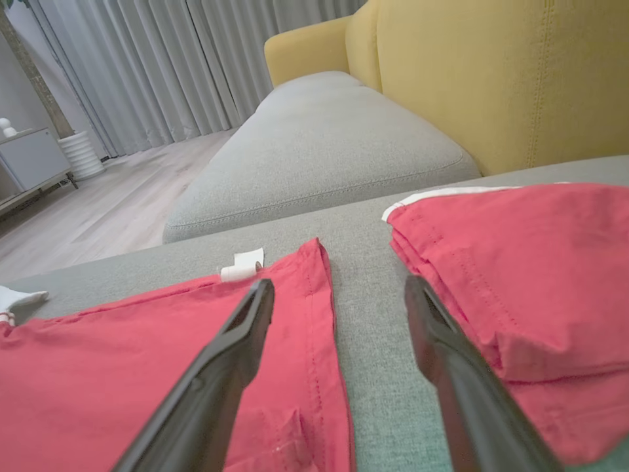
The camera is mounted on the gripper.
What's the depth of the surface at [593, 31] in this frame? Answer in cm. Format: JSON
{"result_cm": 35.6}
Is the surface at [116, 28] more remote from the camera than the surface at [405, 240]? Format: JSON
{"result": true}
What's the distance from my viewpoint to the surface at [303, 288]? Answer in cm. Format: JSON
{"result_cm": 21.1}
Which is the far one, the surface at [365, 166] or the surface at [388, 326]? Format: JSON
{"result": "surface at [365, 166]"}
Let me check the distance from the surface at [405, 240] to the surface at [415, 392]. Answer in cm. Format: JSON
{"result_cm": 9.1}
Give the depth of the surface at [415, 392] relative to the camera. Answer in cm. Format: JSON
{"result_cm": 13.9}
